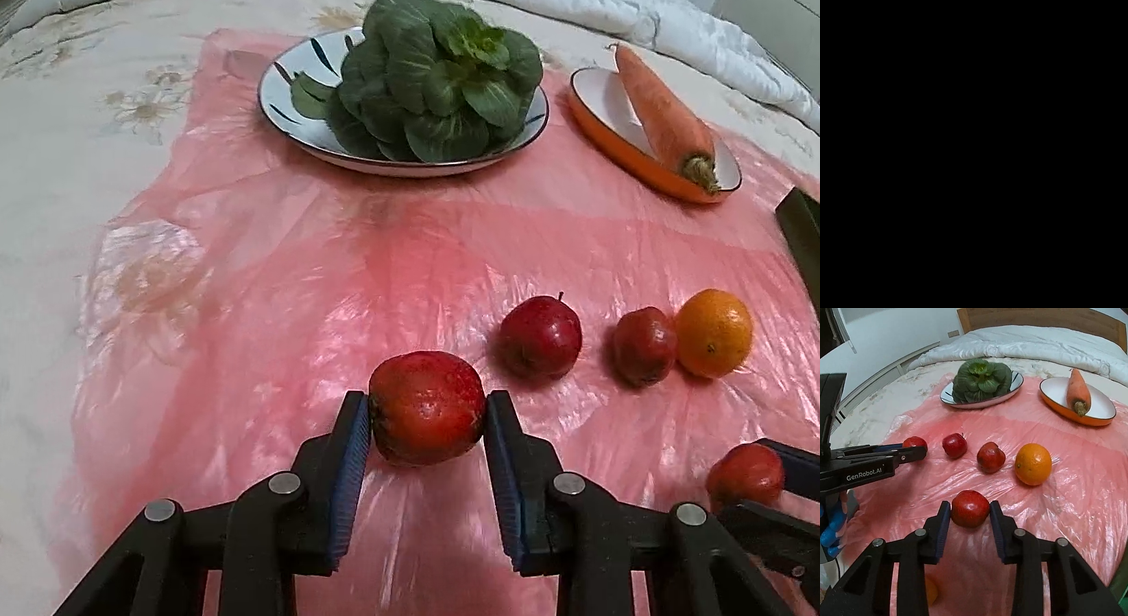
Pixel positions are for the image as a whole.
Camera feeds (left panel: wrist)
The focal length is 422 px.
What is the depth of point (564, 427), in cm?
15.4
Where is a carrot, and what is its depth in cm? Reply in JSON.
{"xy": [662, 106], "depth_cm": 26.9}
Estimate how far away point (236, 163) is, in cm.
21.2
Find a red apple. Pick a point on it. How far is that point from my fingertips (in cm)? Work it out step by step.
Where the fingertips would meet: pixel (421, 404), depth: about 13.1 cm
Red apple: pixel (426, 407), depth: about 11.3 cm
Ahead = object depth - fingertip depth = 11.3 - 13.1 = -1.8 cm
Right of the fingertips: about 0.1 cm
Down from the fingertips: about -0.4 cm
Straight-line distance = sqrt(ahead^2 + right^2 + down^2) = sqrt((-1.8)^2 + 0.1^2 + (-0.4)^2) = 1.8 cm
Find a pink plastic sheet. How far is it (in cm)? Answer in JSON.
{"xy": [285, 271], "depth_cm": 17.0}
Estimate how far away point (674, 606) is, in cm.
4.9
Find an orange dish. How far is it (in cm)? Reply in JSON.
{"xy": [641, 155], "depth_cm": 25.3}
